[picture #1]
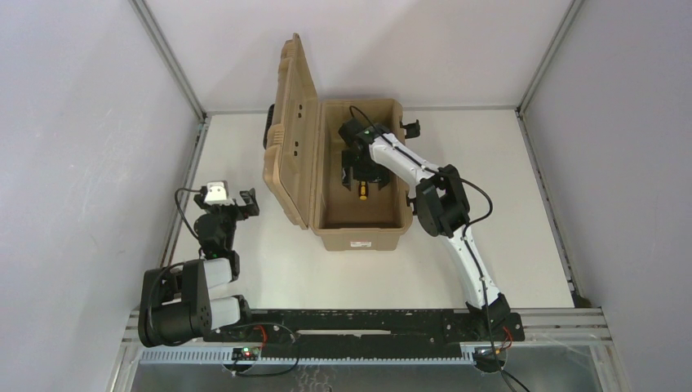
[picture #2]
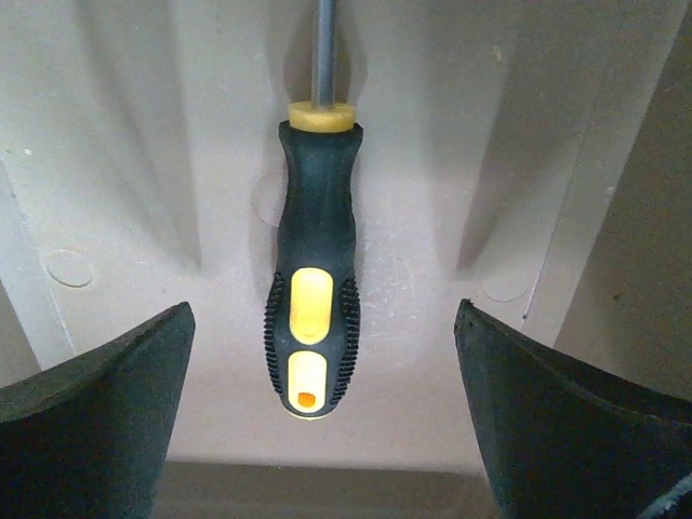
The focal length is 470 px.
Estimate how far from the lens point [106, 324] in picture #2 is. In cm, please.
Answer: 17.3
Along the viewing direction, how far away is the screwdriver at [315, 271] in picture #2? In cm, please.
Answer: 12.9
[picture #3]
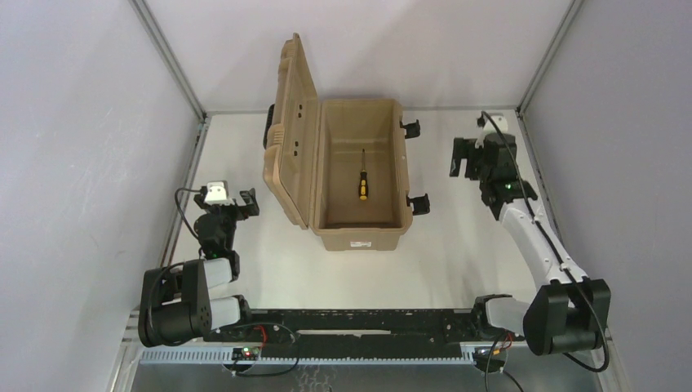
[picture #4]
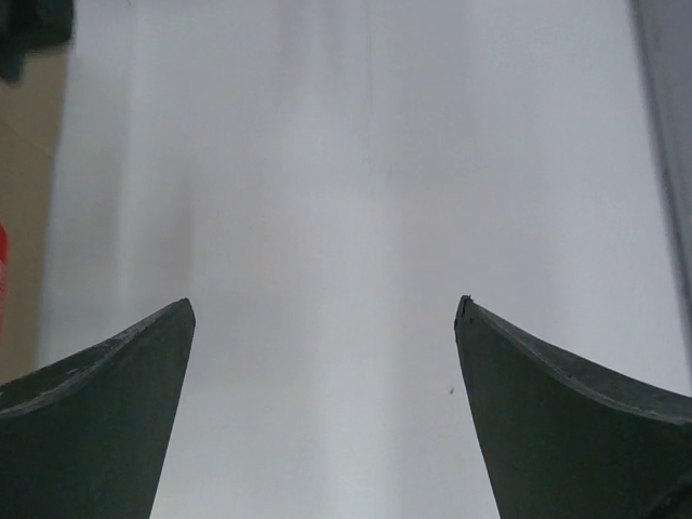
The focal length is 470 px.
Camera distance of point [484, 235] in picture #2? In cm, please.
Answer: 15.2
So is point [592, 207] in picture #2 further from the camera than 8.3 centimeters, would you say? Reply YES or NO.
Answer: YES
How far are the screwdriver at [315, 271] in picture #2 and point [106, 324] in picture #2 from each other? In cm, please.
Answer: 9.6
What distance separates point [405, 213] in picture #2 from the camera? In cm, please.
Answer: 14.7
